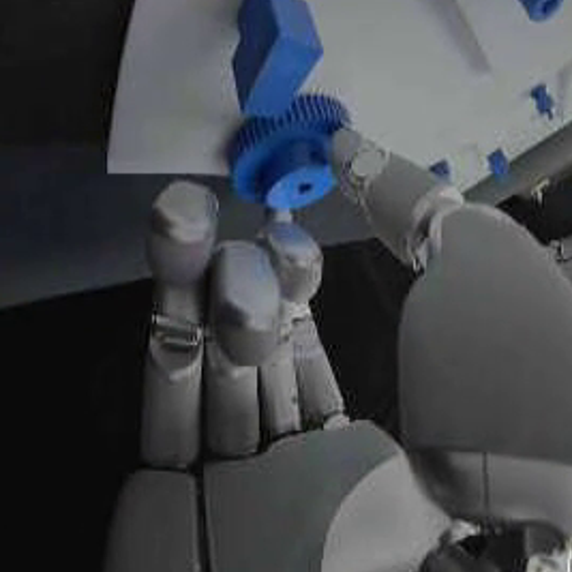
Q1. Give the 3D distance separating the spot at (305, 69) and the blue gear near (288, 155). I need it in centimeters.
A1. 5.6cm.

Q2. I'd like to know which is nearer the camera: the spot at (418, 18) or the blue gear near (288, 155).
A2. The spot at (418, 18).

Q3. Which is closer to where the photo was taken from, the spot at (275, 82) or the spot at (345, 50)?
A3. The spot at (275, 82).

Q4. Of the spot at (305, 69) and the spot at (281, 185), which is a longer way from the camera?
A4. The spot at (281, 185).

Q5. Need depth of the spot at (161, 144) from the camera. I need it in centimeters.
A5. 10.7cm.

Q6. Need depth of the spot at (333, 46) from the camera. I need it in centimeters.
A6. 8.5cm.

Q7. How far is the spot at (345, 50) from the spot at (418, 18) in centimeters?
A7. 2.9cm.

